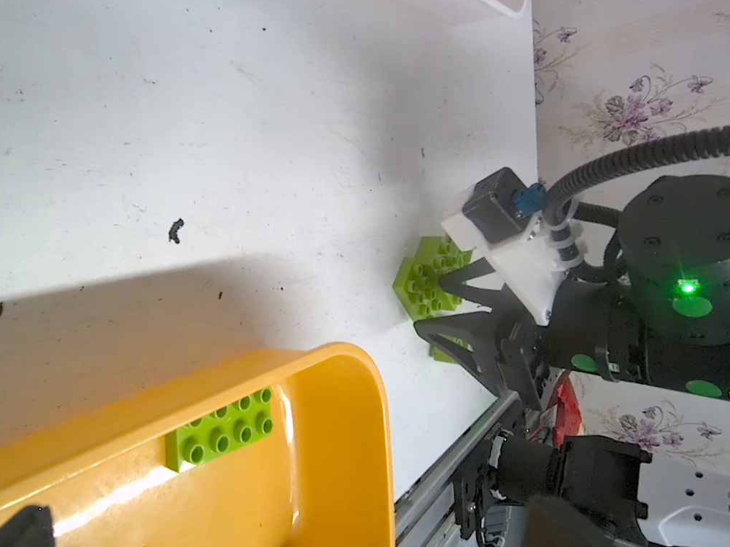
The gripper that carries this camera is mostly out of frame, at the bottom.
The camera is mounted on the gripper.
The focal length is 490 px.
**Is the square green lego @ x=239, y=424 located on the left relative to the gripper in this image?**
yes

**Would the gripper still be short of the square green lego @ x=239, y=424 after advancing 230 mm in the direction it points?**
no

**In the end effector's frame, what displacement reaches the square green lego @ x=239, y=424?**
30 mm left, 104 mm down, 129 mm forward

